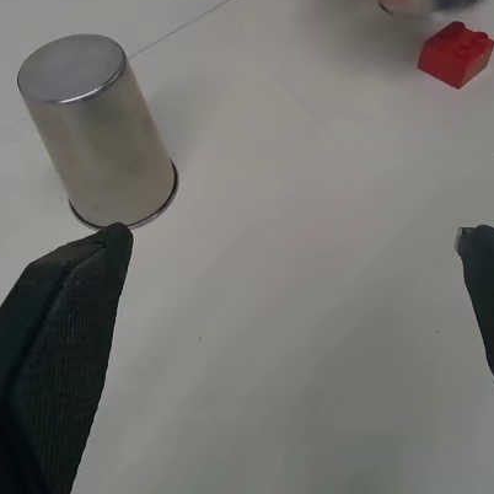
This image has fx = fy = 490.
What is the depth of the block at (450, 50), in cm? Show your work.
Real size ~ 3.8 cm
Edge pixels: (428, 39), (484, 67)
Size in pixels = sqrt((484 - 428)**2 + (67 - 39)**2) = 63 px
Depth = focal length * real size / size in pixels = 490 * 3.8 / 63 = 29.6 cm
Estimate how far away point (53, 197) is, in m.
0.27
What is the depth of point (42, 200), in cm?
26.4
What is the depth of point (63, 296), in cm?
6.9
